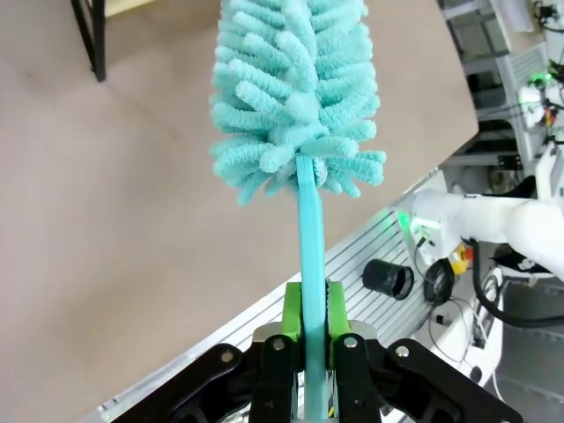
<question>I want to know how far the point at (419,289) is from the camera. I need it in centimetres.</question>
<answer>approximately 88.6 cm</answer>
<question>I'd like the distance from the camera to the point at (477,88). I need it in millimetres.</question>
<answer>approximately 1884 mm</answer>
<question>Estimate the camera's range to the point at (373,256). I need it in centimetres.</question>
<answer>approximately 76.8 cm</answer>
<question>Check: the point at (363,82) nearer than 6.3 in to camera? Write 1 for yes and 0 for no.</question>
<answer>1</answer>
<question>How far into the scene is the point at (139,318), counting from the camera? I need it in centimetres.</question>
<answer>approximately 37.8 cm</answer>
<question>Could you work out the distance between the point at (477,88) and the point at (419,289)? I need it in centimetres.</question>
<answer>approximately 181.3 cm</answer>
